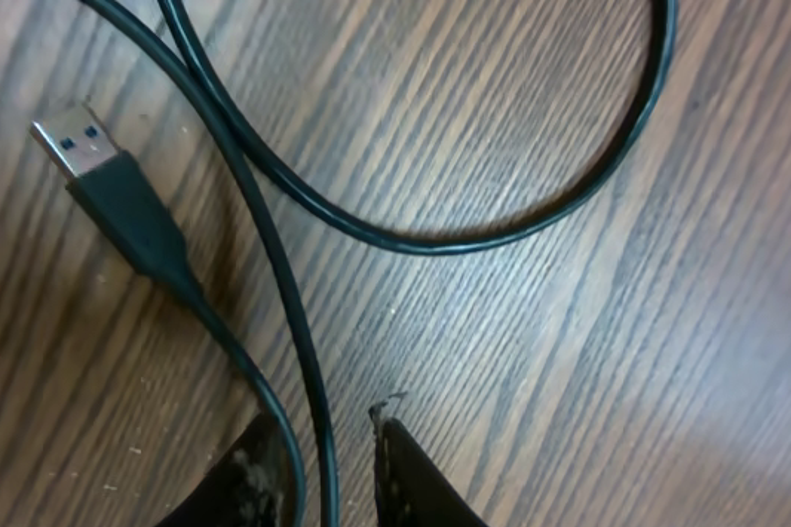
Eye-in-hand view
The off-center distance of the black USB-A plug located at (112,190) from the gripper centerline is 4.8 cm to the left.
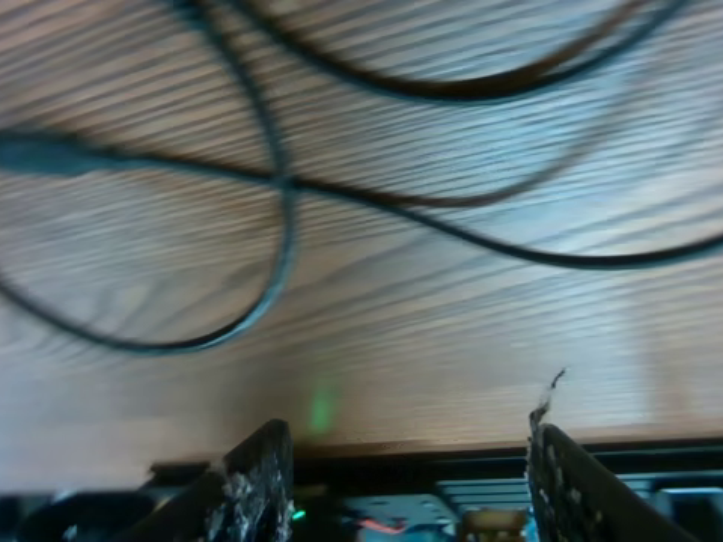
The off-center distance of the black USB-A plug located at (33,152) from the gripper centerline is 12.1 cm to the left.
